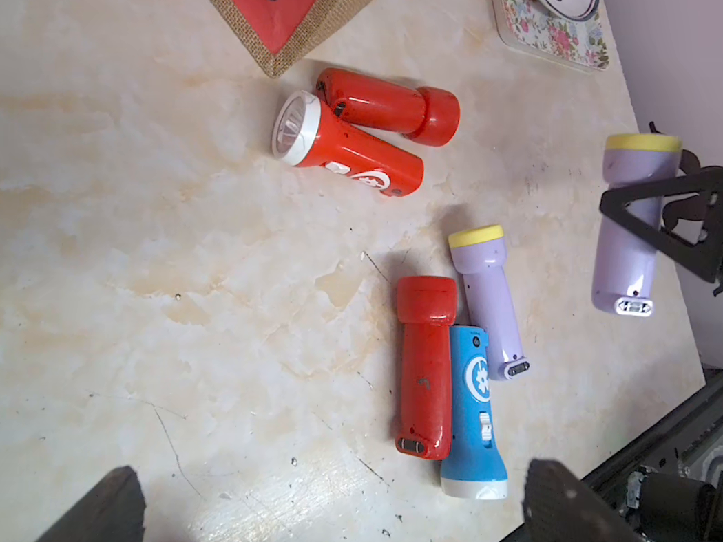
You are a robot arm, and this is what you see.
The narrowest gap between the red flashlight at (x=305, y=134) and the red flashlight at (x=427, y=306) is 2.4 inches.
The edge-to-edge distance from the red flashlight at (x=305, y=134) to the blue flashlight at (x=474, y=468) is 4.1 inches.
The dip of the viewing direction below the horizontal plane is 53 degrees.
